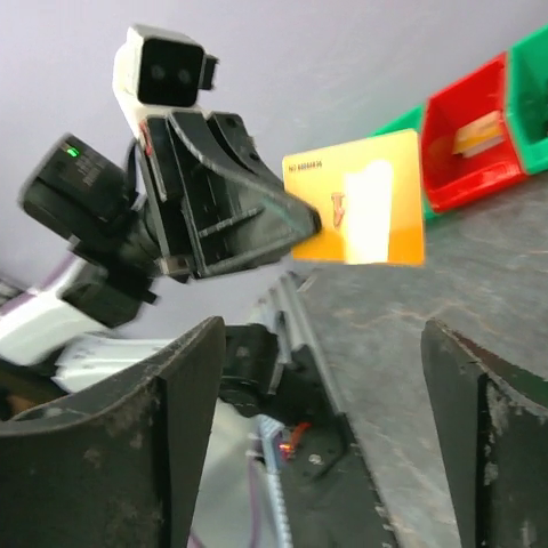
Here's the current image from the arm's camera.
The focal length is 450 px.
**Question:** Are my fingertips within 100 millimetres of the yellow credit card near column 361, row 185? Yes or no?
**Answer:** yes

